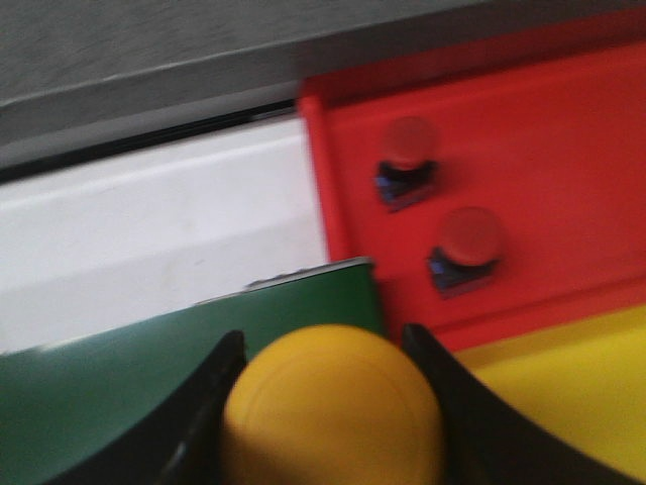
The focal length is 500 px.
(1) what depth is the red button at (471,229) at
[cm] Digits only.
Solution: 30.0
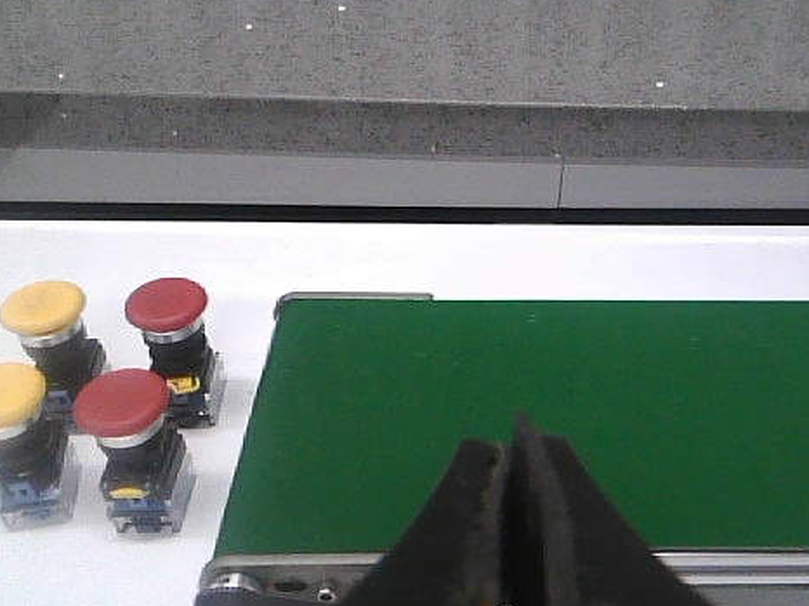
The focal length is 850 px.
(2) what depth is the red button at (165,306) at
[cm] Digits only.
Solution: 41.4
